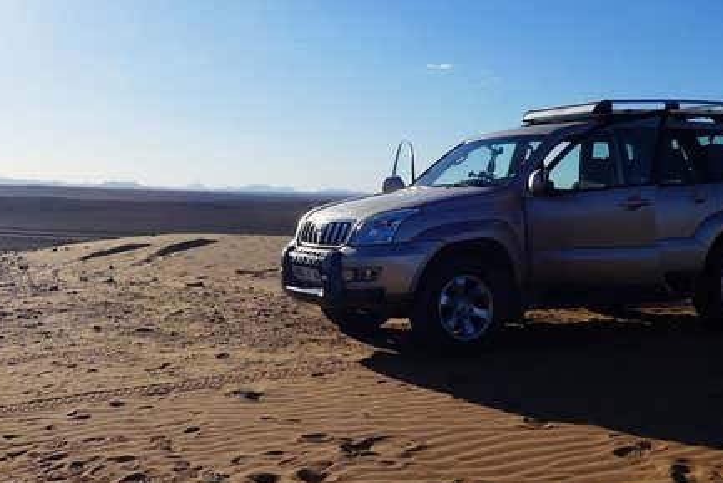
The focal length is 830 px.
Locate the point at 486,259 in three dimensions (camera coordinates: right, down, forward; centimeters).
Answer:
(114, 16, 798)

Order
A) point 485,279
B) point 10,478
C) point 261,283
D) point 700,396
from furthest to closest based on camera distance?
point 261,283, point 485,279, point 700,396, point 10,478

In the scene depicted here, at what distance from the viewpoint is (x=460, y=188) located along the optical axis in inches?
327

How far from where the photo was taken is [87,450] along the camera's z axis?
538cm

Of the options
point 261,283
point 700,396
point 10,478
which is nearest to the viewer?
point 10,478

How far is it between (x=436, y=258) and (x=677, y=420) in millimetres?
2431

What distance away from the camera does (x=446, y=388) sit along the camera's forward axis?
6.90 metres

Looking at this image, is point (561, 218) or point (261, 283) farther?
point (261, 283)

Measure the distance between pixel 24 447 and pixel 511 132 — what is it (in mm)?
5780

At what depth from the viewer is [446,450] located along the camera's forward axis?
213 inches

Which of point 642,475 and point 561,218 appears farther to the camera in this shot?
point 561,218

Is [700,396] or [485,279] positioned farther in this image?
[485,279]

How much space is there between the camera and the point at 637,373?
24.0 feet

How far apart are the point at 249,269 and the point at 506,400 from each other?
366 inches

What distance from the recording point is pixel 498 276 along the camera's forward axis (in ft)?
26.2

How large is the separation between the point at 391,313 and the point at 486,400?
1447 mm

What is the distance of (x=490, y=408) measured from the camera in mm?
6341

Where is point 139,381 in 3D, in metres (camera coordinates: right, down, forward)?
(-1.93, 1.22, 7.18)

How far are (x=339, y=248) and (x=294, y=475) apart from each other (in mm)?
2977

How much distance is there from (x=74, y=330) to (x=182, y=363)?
2422 mm

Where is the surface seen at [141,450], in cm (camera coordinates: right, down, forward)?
(-143, 135, 538)

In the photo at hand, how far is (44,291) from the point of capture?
1273cm

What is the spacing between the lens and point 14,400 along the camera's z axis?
261 inches
